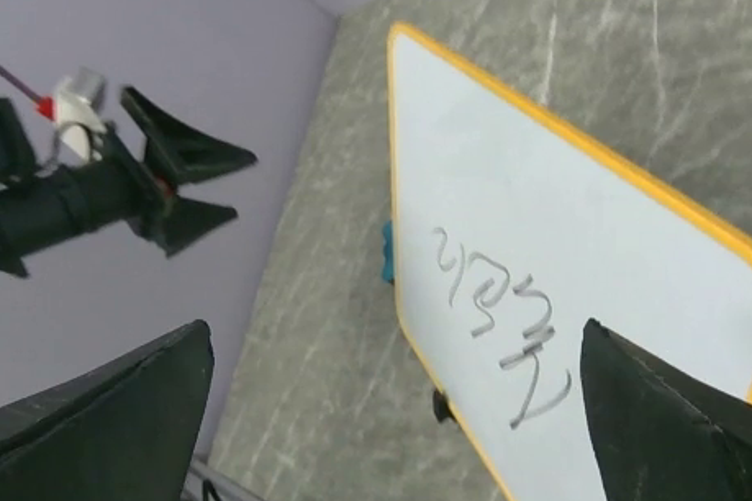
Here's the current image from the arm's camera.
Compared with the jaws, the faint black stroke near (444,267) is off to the right.
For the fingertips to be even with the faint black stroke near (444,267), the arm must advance 20.9 cm.
